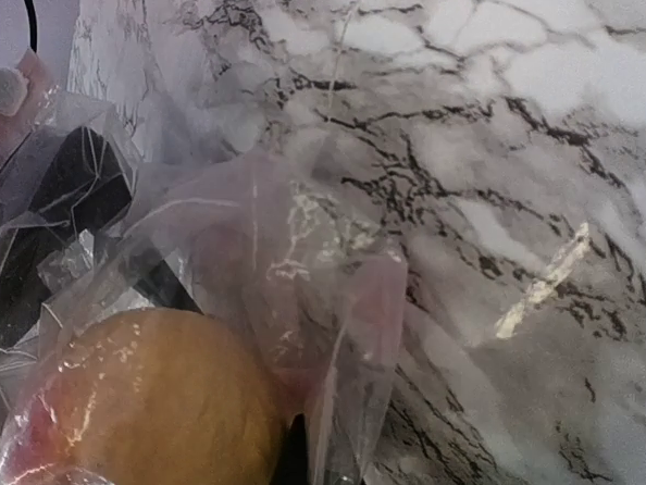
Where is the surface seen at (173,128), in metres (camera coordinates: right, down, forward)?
(-0.065, -0.050, 0.150)

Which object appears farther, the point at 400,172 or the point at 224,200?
the point at 224,200

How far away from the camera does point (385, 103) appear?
74mm

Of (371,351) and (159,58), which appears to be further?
(159,58)

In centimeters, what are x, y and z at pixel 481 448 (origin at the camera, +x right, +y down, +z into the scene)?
(3.4, 4.4, 6.7)

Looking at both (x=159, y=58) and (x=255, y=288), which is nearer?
(x=255, y=288)

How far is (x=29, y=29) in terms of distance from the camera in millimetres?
379

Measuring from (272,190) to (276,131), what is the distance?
0.055 ft

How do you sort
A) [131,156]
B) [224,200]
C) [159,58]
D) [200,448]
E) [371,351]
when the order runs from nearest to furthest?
[200,448] → [371,351] → [224,200] → [159,58] → [131,156]

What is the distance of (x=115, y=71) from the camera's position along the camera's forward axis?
0.714 feet

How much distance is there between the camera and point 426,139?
69 mm

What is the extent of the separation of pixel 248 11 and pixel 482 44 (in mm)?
78

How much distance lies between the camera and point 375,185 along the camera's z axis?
7.9 centimetres

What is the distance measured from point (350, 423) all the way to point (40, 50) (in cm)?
64.9

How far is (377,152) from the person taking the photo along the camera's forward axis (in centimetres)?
7.8

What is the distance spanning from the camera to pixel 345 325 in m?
0.086

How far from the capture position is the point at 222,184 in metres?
0.120

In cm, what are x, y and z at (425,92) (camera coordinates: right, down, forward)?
(2.0, -2.9, 6.7)

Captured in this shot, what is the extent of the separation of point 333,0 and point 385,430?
107mm

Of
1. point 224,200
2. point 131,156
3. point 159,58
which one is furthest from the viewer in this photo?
point 131,156

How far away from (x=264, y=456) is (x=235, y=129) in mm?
94

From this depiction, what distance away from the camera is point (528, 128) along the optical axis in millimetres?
54
